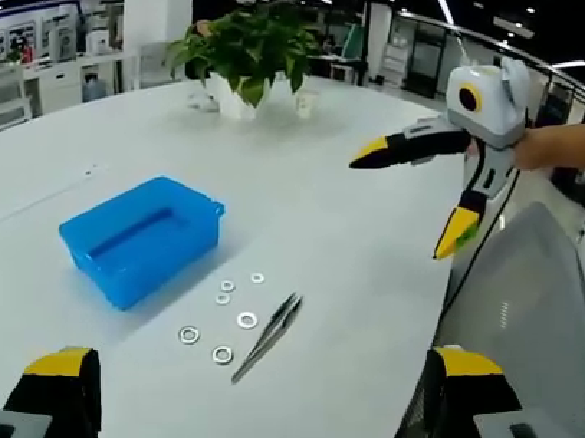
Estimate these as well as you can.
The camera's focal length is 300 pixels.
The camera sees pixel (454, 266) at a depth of 41.5 cm.
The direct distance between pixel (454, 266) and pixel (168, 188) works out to 43.4 cm.
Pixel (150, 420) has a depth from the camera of 18.0 cm.
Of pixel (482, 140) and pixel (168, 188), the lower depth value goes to pixel (482, 140).
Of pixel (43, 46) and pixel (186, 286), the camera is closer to pixel (186, 286).
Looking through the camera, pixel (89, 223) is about 30.0 cm away.
